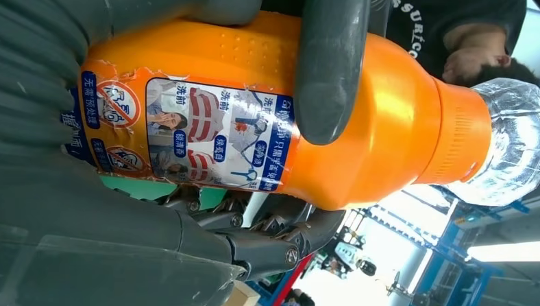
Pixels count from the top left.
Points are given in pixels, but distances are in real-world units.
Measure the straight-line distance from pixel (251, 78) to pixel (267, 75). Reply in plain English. Estimated: 7 mm.
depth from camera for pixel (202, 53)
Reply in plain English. Estimated at 123 mm.
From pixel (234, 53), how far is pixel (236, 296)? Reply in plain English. I'd say 892 mm.
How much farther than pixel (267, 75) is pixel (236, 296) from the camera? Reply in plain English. Pixel (236, 296) is farther by 751 mm.
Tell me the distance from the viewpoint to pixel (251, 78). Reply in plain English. 125 mm or so.
